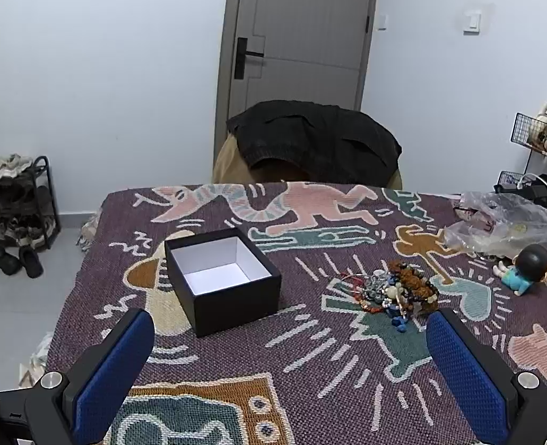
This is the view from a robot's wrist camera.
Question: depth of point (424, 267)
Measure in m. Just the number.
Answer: 0.491

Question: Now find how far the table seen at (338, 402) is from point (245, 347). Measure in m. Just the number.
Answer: 0.114

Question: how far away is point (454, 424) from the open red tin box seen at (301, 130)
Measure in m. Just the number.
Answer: Not in the image.

